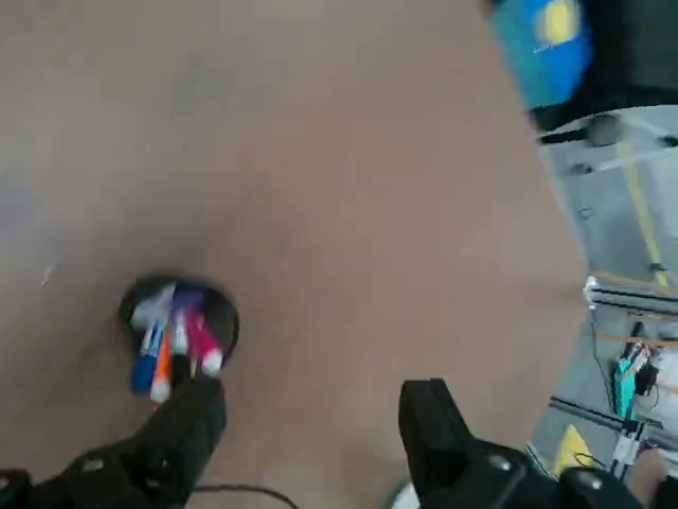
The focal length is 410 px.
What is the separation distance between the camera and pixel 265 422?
0.496m

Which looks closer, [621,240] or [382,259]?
[382,259]

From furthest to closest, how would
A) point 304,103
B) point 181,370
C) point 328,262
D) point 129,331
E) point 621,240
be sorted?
point 621,240
point 328,262
point 304,103
point 129,331
point 181,370

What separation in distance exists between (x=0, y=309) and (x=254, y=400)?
26.5 centimetres

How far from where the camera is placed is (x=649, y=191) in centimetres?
272.0

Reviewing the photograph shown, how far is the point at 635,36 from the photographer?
3.987ft

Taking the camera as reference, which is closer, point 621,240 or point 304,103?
point 304,103

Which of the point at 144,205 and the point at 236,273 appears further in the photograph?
the point at 236,273

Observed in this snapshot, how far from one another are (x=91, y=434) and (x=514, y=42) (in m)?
1.283

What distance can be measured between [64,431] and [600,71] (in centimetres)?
160.1

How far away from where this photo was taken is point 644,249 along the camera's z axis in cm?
287.8

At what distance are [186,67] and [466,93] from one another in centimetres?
43.8

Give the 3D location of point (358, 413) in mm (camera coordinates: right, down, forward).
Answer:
(23, 218, 579)

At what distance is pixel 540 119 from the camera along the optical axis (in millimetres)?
1264

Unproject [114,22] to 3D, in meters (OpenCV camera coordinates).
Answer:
(-0.211, -0.219, 0.377)

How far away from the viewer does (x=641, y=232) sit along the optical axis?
2834mm

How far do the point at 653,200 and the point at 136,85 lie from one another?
3.304 meters

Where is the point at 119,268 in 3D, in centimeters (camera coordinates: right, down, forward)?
(-21.6, 1.0, 39.4)

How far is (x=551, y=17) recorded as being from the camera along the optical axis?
1108mm

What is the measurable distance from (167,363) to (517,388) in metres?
0.713

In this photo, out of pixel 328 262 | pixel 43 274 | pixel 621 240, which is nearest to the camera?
pixel 43 274

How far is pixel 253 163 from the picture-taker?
18.26 inches

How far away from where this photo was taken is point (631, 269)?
278.8cm
